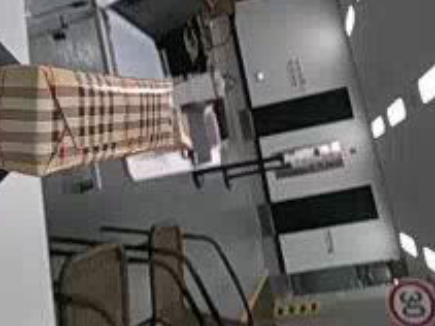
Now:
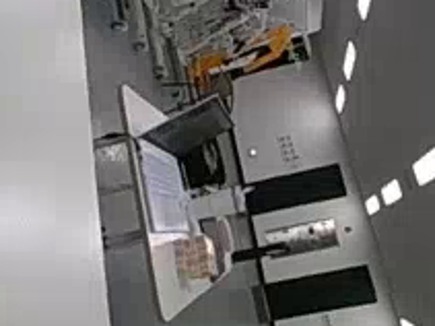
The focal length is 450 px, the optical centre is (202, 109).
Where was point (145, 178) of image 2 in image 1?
[113, 46]
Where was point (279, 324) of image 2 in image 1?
[283, 238]
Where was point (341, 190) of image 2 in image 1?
[348, 113]
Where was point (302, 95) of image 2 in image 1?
[311, 18]
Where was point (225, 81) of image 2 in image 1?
out of view
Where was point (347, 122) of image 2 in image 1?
[356, 45]
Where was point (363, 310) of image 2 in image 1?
[365, 226]
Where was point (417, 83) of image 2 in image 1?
out of view
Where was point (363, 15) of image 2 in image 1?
out of view
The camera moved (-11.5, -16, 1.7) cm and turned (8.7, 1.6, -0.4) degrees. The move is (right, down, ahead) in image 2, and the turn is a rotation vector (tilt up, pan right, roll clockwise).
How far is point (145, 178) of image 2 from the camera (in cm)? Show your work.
In image 1: (113, 46)
Lens distortion: small
Corrected for the turn = (113, 46) rotated by (-8.7, -1.6, 0.4) degrees = (101, 114)
Disparity in y = 114 - 178 = -64 px
Pixels from centre = 114 - 109 = 5 px
Depth = (focal length * move down - pixels from centre * move ahead) / disparity = (450 * (-16) - 5 * 1.7) / (-64) = (-7200 - 8.5) / (-64) = -7208.5 / (-64) = 112.6 cm
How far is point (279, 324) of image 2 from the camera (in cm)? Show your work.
In image 1: (283, 238)
Lens distortion: small
Corrected for the turn = (283, 238) rotated by (-8.7, -1.6, 0.4) degrees = (273, 316)
Disparity in y = 316 - 324 = -8 px, too small to triangulate
Depth: about 775.2 cm
